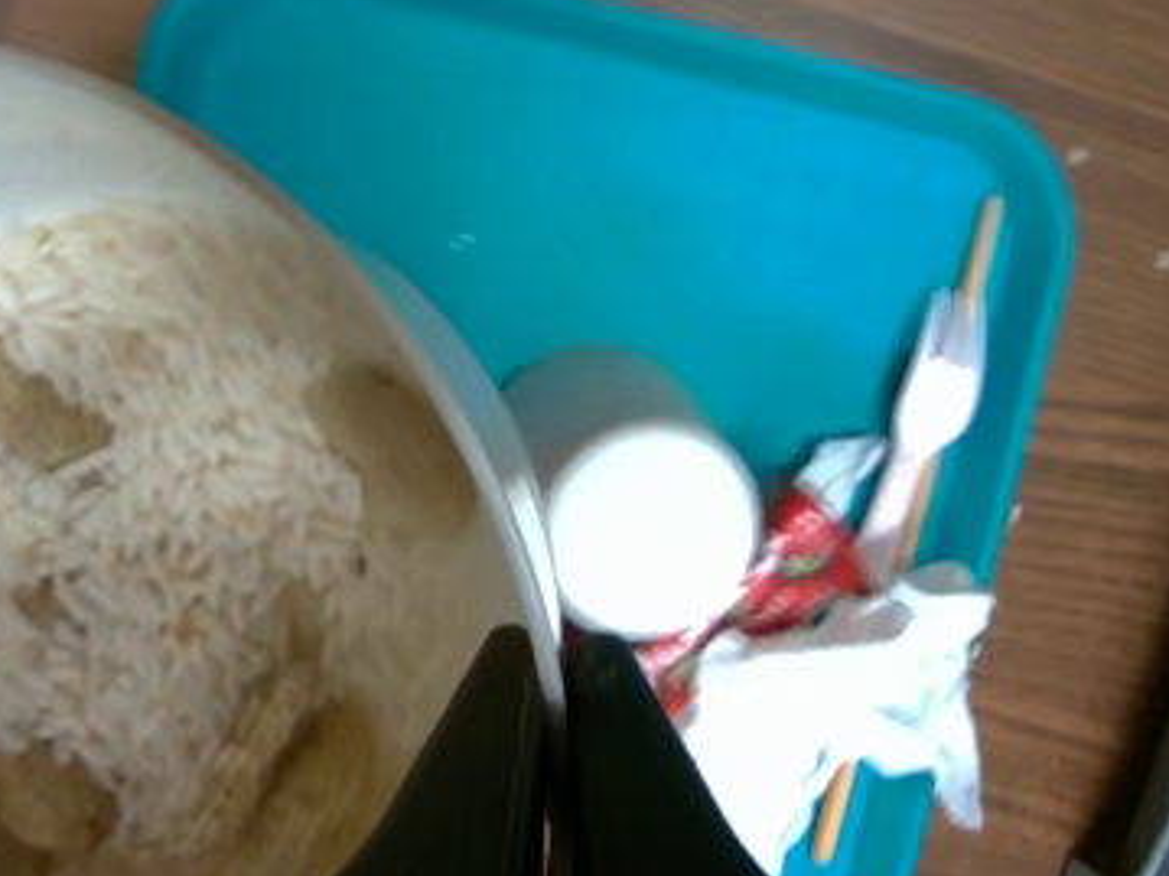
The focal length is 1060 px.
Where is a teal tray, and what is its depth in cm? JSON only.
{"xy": [678, 190], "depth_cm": 34.7}
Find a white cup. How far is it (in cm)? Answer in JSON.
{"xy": [643, 480], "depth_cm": 26.7}
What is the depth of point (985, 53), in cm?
35.9
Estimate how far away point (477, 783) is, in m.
0.065
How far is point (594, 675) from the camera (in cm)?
8.1
